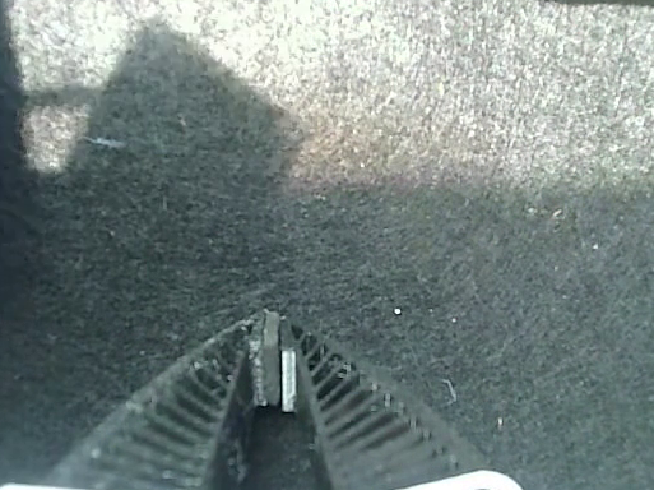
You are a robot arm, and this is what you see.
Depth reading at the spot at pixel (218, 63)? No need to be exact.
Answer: Estimated at 5 inches.
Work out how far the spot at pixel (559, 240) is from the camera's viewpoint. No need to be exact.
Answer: Its depth is about 5 inches.
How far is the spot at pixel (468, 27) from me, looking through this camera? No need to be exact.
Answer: I'd say 5 inches.
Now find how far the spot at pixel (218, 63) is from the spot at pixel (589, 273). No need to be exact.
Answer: approx 4 inches
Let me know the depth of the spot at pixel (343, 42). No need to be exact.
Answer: Roughly 5 inches from the viewpoint.
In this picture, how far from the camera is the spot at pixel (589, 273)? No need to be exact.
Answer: Around 5 inches.
